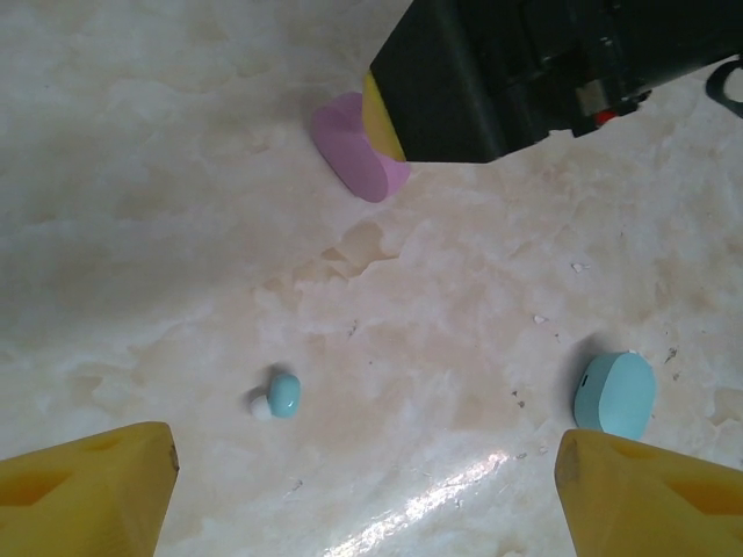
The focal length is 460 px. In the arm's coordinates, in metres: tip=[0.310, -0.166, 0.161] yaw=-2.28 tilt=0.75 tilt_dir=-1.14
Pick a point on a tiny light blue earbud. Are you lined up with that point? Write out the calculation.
Tiny light blue earbud: at (279, 395)
Where the gripper would land if it went straight down: (261, 409)
Gap right in the picture ≈ 0.007 m
Gap up in the picture ≈ 0.007 m
Picture right, in the arm's axes = (cos(yaw), sin(yaw)) = (cos(-2.28), sin(-2.28)) = (-0.651, -0.759)
Picture up, in the arm's axes = (-sin(yaw), cos(yaw)) = (0.759, -0.651)
Move = gap right * picture right + gap up * picture up = 0.007 * (-0.651, -0.759) + 0.007 * (0.759, -0.651) = (0.001, -0.010) m
New position = tip + move = (0.310, -0.166) + (0.001, -0.010) = (0.311, -0.176) m
Length of the move = sqrt(0.001^2 + (-0.010)^2) = 0.010 m
Lined up (within 0.02 m)? 0.010 < 0.02, so yes
